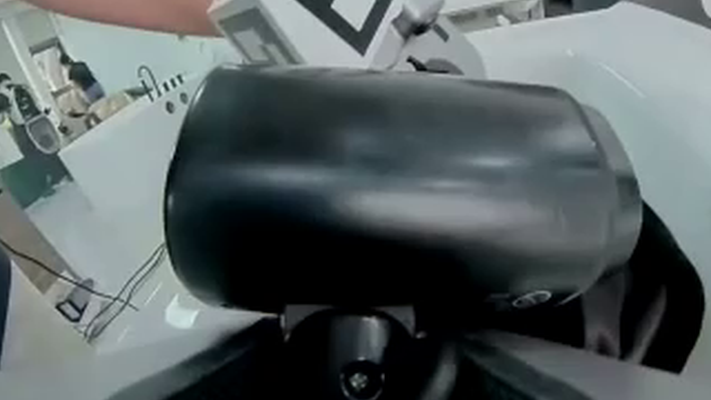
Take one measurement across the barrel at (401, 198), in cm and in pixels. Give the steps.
Physical span ≈ 6.5 cm
Opposite edges: (396, 305), (409, 72)
Span in the image = √((409 − 396)² + (305 − 72)²) = 233 px
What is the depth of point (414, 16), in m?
0.150
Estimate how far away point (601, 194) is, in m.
0.082
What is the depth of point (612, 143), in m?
0.091
